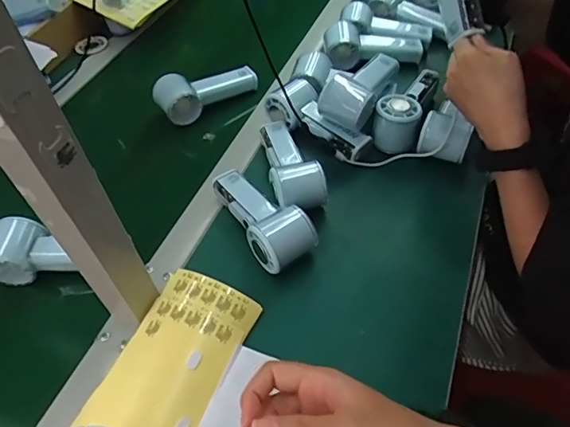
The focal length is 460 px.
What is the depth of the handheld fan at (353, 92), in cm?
61.4
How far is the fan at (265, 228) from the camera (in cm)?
52.5
